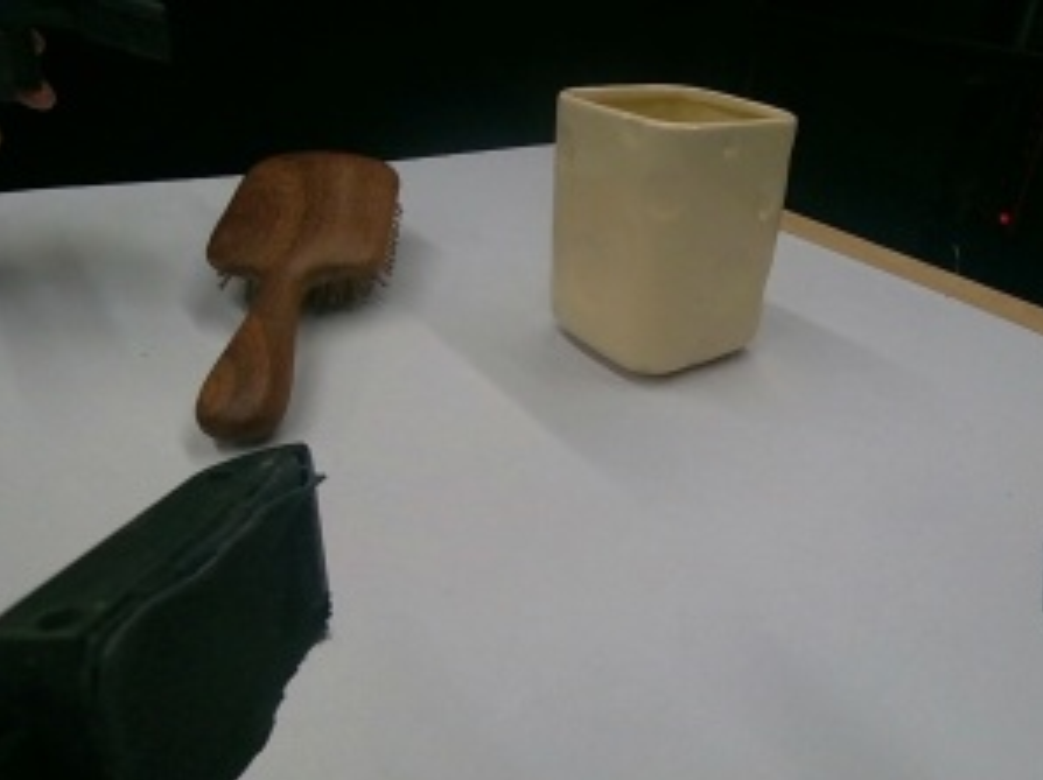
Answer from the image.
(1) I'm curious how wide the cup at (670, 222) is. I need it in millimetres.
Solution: Approx. 96 millimetres
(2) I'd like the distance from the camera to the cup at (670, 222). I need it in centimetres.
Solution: Approx. 29.6 centimetres
